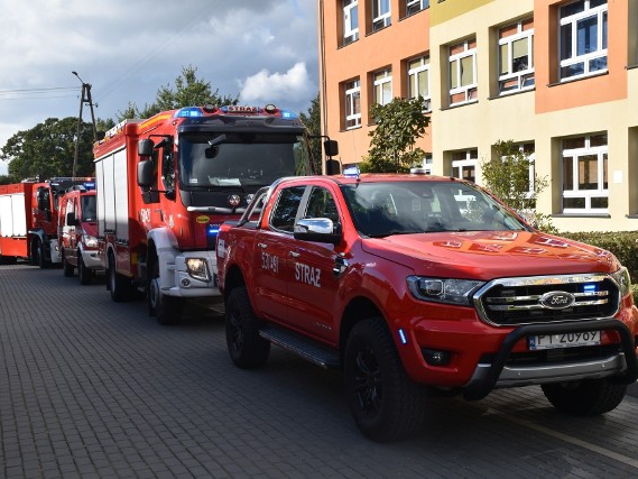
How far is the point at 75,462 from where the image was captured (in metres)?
5.40

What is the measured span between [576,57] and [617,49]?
5.72 ft

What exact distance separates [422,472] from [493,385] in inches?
27.8

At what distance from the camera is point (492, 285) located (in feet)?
16.5

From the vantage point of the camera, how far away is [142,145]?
1159 cm

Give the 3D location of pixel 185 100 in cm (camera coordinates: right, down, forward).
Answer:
(-761, -793, 4600)

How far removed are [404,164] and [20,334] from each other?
26.4ft

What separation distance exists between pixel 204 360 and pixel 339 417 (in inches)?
120

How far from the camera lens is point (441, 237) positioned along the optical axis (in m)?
5.98

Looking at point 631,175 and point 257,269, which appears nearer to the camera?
point 257,269

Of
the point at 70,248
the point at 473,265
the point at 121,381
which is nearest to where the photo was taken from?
the point at 473,265

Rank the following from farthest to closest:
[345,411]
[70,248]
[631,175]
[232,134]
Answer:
[70,248]
[631,175]
[232,134]
[345,411]

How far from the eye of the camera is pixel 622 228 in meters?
18.2

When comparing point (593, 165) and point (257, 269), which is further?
point (593, 165)

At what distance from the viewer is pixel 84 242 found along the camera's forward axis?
19.7 meters

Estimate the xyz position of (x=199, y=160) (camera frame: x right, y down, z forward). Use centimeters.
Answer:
(-169, -111, 1136)

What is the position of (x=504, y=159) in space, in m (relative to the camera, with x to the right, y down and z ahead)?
(3.27, -1.41, 14.22)

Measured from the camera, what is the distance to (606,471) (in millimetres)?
4963

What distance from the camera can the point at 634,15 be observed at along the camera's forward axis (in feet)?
58.3

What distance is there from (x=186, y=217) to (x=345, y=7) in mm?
22297

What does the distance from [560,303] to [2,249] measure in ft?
92.7

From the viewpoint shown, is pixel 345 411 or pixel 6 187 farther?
pixel 6 187

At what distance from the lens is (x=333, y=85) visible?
3222 centimetres
